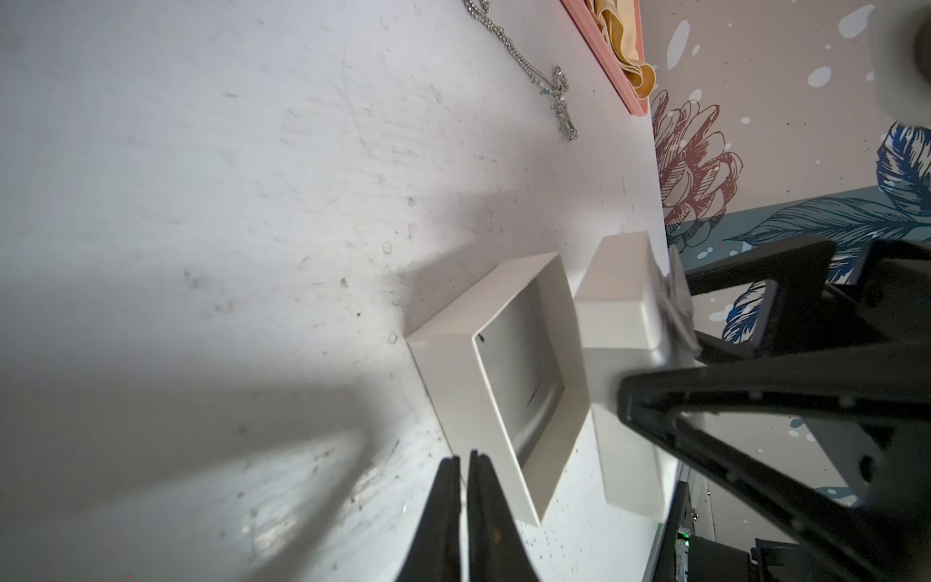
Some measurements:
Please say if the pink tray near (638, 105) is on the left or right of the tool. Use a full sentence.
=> In this image, the pink tray near (638, 105) sits on the gripper's right.
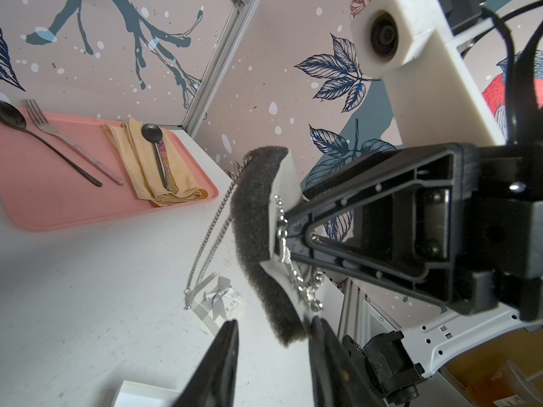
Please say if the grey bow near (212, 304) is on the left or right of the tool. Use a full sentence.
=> In this image, the grey bow near (212, 304) sits on the gripper's left.
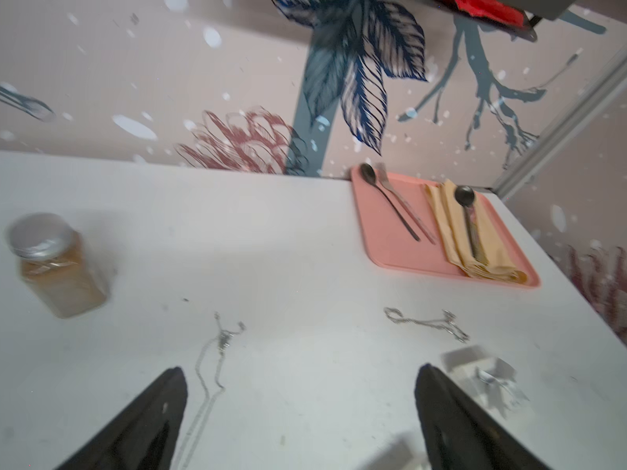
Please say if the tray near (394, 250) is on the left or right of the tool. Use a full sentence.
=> In this image, the tray near (394, 250) sits on the gripper's right.
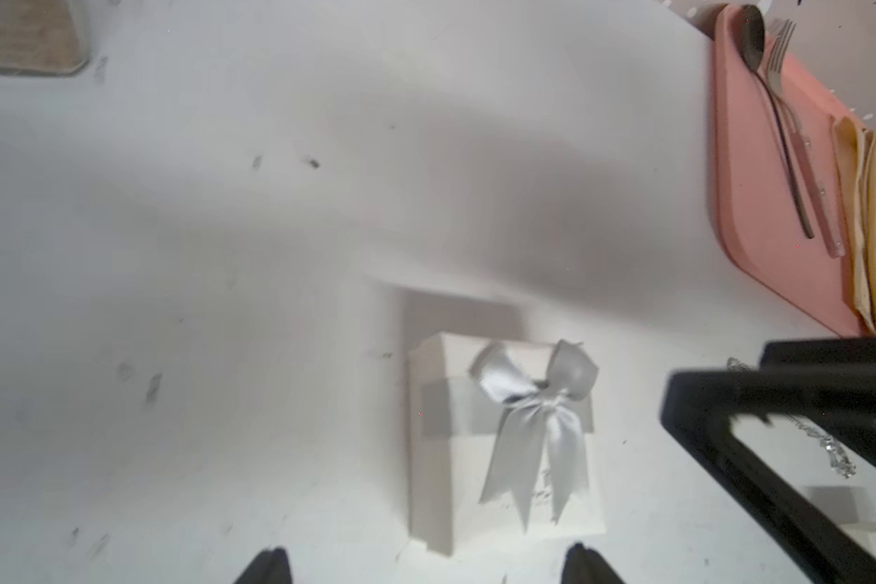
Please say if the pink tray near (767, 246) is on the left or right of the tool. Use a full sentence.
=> In this image, the pink tray near (767, 246) sits on the gripper's right.
